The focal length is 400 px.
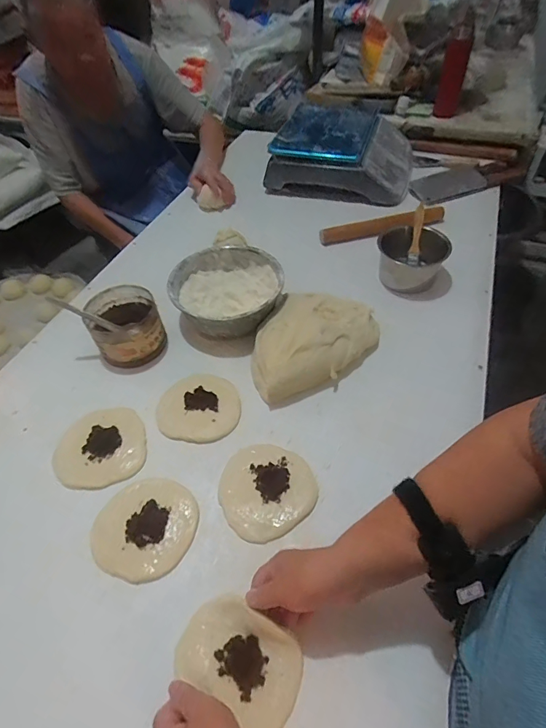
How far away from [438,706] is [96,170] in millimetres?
1425

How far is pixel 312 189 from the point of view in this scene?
3.454 ft

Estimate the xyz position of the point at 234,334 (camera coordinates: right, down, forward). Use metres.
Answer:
(-0.067, -0.052, 0.709)

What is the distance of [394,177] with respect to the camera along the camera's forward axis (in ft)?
3.33

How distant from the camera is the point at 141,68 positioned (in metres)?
1.15

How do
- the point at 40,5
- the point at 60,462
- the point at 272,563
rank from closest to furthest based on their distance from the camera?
1. the point at 272,563
2. the point at 60,462
3. the point at 40,5

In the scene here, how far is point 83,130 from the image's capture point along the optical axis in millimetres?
1158

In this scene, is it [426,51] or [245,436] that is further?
[426,51]

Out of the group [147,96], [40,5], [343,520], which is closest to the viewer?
[343,520]

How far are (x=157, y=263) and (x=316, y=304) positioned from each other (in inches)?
19.12

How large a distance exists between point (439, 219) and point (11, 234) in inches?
78.44

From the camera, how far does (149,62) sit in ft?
3.75

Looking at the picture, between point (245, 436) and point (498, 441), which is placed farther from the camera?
point (245, 436)

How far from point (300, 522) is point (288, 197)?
87.6 centimetres

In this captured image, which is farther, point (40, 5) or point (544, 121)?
point (544, 121)

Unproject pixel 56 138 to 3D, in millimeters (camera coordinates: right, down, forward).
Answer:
(-614, -638, 1144)

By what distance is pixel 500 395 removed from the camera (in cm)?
181.0

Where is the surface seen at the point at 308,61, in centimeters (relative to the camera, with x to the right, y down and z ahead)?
(13.9, -116.7, 155.9)

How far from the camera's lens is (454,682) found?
0.38 meters

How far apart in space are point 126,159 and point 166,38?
3.172 ft

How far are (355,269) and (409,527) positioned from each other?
0.66 meters

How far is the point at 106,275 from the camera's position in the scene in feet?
3.06

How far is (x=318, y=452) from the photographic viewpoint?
1.941 ft
